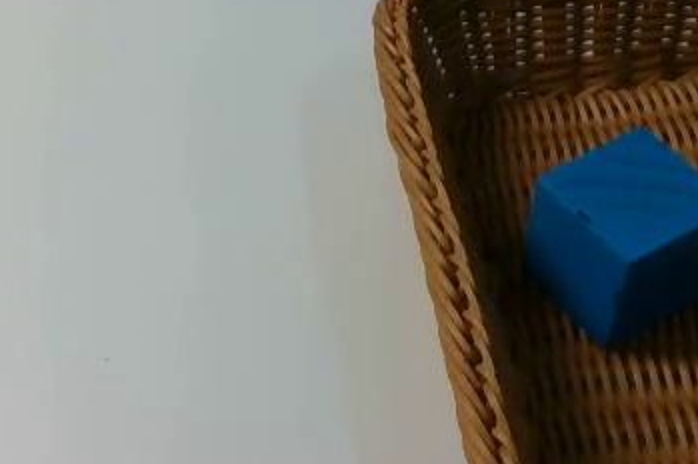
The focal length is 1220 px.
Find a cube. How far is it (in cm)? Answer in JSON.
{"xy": [631, 235], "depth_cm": 43.3}
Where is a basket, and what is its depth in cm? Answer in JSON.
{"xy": [451, 291], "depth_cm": 42.4}
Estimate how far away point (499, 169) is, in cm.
53.7
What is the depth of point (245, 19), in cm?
64.2
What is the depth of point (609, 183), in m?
0.450
